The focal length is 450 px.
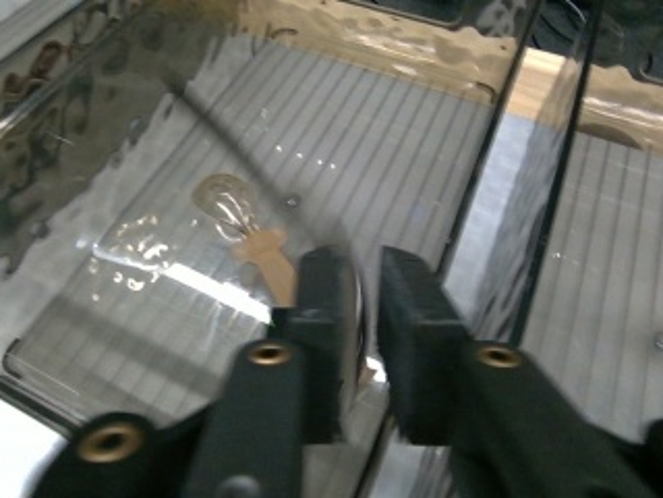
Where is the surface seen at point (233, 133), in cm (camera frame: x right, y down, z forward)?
(-5.5, -6.4, 24.8)

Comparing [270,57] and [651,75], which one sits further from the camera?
[270,57]

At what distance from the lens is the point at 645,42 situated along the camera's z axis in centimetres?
22.6

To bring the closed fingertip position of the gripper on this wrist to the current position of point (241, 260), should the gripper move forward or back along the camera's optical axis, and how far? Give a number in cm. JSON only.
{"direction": "forward", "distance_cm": 9.5}

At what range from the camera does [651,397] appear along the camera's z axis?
0.182m

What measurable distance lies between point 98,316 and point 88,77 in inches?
4.20

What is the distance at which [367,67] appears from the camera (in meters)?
0.278

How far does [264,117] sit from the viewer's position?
0.255m

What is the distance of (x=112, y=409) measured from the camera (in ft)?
0.567

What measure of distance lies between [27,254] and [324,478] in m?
0.168

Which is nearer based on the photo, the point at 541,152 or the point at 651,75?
the point at 541,152

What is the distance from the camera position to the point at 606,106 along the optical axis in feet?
0.830

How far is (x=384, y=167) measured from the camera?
237mm

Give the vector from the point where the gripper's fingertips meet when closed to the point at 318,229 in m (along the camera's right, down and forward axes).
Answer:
(-0.011, -0.018, 0.105)

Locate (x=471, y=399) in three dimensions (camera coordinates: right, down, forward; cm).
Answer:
(2.0, 2.2, 6.7)

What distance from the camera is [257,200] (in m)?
0.225

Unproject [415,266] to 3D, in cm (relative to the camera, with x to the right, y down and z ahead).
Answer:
(1.8, 0.4, 9.6)

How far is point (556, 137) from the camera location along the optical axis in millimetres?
165

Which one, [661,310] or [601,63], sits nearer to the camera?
[661,310]

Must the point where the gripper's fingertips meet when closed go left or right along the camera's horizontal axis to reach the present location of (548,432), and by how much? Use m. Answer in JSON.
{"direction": "right", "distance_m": 0.023}

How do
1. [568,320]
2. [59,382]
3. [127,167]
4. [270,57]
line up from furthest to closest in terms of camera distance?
[270,57] > [127,167] > [568,320] > [59,382]

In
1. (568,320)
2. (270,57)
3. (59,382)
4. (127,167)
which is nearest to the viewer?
(59,382)

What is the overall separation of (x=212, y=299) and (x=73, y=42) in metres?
0.124

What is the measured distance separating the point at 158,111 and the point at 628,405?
0.864ft

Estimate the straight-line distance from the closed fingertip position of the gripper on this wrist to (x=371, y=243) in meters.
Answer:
0.103

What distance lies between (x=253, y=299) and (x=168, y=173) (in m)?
0.088

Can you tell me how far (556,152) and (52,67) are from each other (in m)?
0.197
